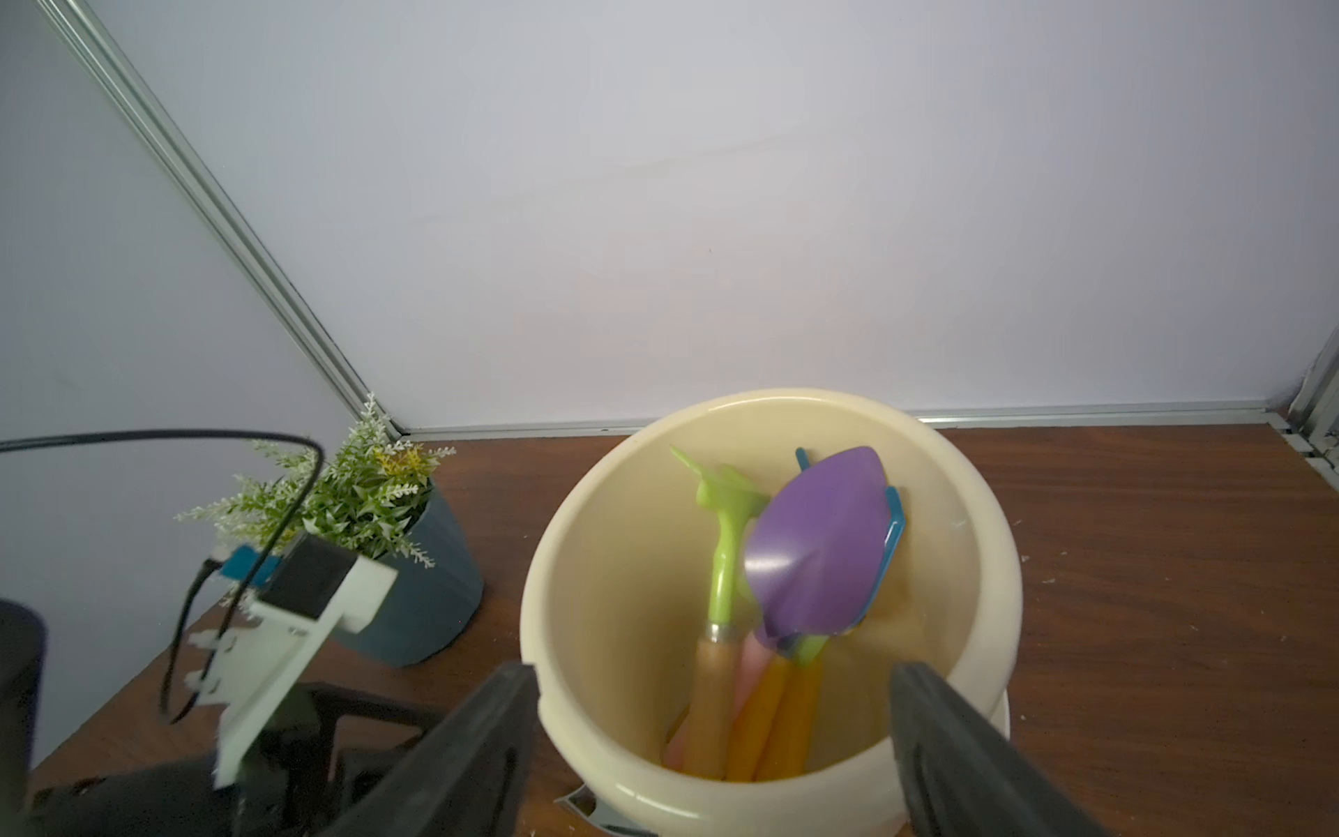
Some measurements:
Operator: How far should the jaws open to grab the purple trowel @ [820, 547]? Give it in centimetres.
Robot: 9.3 cm.
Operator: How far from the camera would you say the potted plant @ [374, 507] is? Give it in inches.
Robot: 14.5 in.
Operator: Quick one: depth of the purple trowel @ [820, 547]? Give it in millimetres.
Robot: 262 mm.
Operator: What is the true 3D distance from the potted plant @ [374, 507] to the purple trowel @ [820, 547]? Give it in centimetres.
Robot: 33.8 cm.
